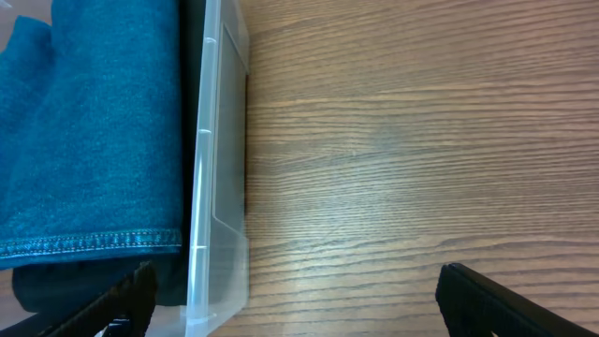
> need to line the fingers up with the container at (217, 282), which way, left or right?
Left
> need to line the fingers up with the blue towel at (92, 191), which way, left or right?
Left
> What distance is the container at (217, 282) from the camera at? In m, please.
Around 0.209 metres
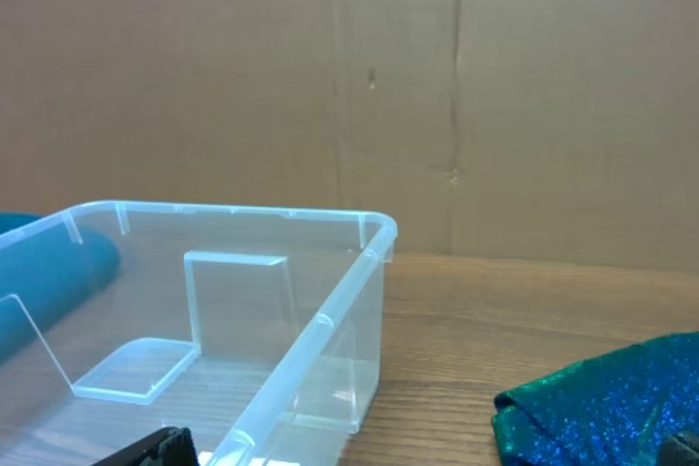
> need to line the fingers up with the container at (141, 316), which way, left or right?
Left
> What distance is the container at (141, 316) from the camera at? In m, please.
Around 0.449 metres
